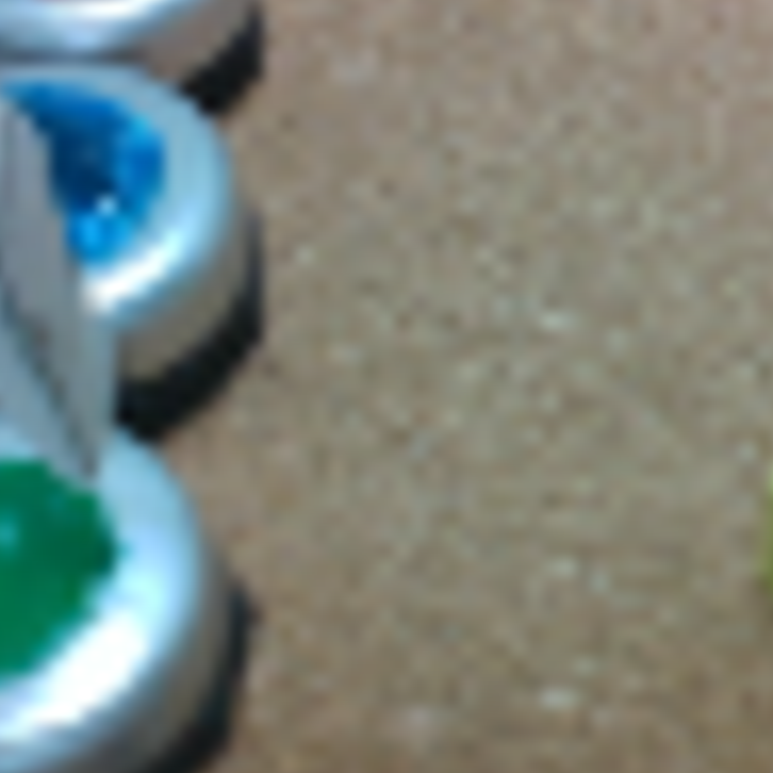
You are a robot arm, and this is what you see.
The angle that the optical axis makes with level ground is 54 deg.
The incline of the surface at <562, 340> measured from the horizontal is 0 deg.
